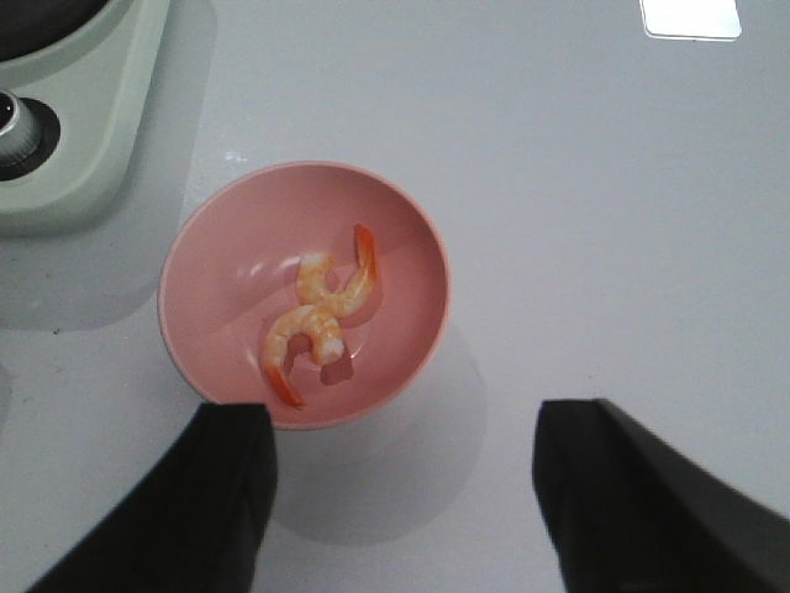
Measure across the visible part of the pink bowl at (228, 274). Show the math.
True span ≈ 13.3 cm
Opposite edges: (174, 241), (438, 344)
Span in the image = √((438 − 174)² + (344 − 241)²) = 283 px
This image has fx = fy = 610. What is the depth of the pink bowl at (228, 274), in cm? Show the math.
Depth = focal length × true span / span in the image = 610 × 13.3 / 283 = 28.7 cm
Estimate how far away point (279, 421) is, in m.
0.26
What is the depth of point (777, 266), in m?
0.36
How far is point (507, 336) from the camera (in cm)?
33.6
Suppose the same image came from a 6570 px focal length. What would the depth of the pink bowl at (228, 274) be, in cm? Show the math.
Depth = focal length × true span / span in the image = 6570 × 13.3 / 283 = 308.8 cm
